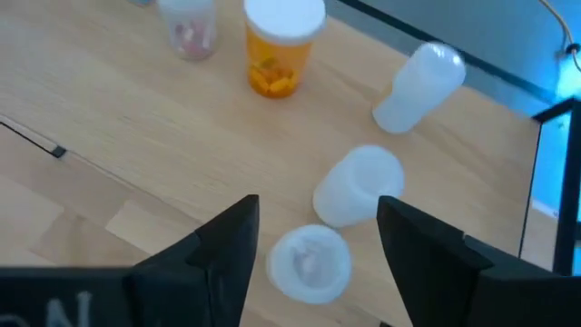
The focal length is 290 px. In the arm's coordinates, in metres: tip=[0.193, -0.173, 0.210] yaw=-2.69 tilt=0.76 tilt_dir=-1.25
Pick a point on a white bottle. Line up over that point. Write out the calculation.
White bottle: pixel (309, 264)
Where the gripper would land: (309, 221)
Error right in the image ~ 0.000 m
Error up in the image ~ -0.019 m
Image right, in the arm's axes = (cos(yaw), sin(yaw)) = (cos(-2.69), sin(-2.69)) = (-0.900, -0.436)
Image up, in the arm's axes = (-sin(yaw), cos(yaw)) = (0.436, -0.900)
Move = error right * image right + error up * image up = 0.000 * (-0.900, -0.436) + (-0.019) * (0.436, -0.900) = (-0.008, 0.017) m
New position = tip + move = (0.193, -0.173) + (-0.008, 0.017) = (0.185, -0.156) m
Length of the move = sqrt((-0.008)**2 + 0.017**2) = 0.019 m
Lined up before the move (within 0.02 m)? 0.019 < 0.02, so yes
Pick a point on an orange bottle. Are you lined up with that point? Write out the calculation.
Orange bottle: pixel (282, 45)
Where the gripper would land: (309, 221)
Error right in the image ~ -0.012 m
Error up in the image ~ 0.096 m
Image right, in the arm's axes = (cos(yaw), sin(yaw)) = (cos(-2.69), sin(-2.69)) = (-0.900, -0.436)
Image up, in the arm's axes = (-sin(yaw), cos(yaw)) = (0.436, -0.900)
Move = error right * image right + error up * image up = -0.012 * (-0.900, -0.436) + 0.096 * (0.436, -0.900) = (0.053, -0.081) m
New position = tip + move = (0.193, -0.173) + (0.053, -0.081) = (0.246, -0.254) m
Length of the move = sqrt(0.053**2 + (-0.081)**2) = 0.097 m
Lined up (within 0.02 m)? 0.097 >= 0.02, so no
